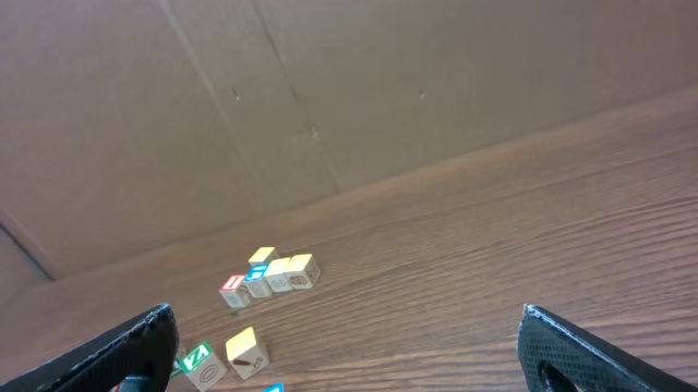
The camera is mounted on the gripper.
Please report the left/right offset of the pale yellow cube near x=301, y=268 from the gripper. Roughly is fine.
Left: 2 inches.
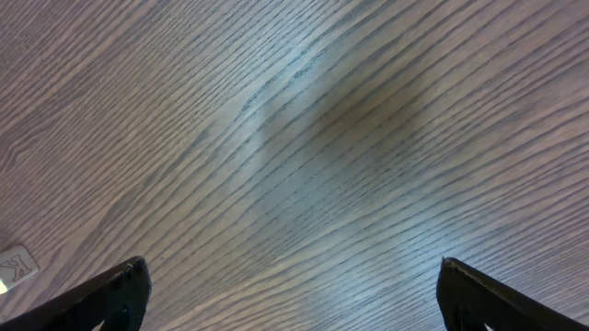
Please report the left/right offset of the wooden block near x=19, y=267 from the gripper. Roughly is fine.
Left: 10 inches.
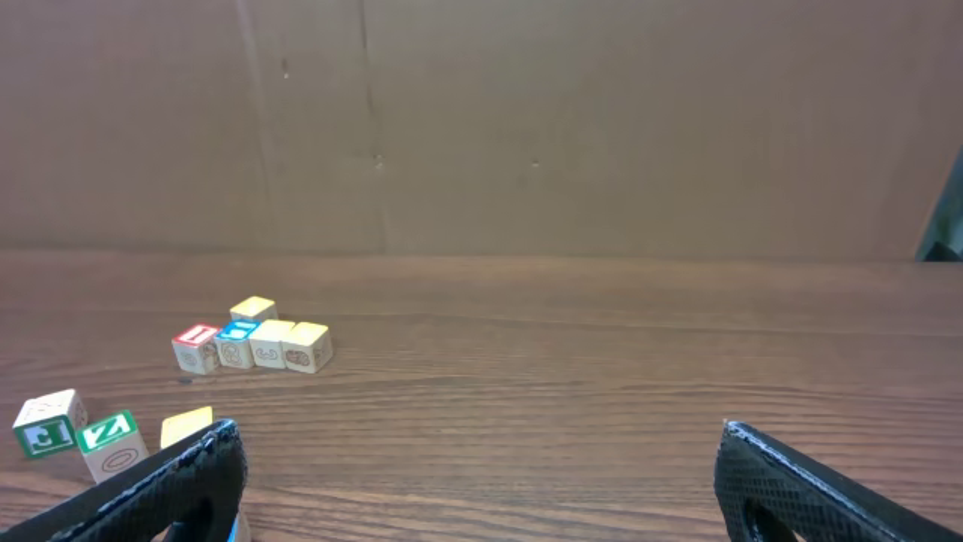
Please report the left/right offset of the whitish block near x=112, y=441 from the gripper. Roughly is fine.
Left: 9 inches.
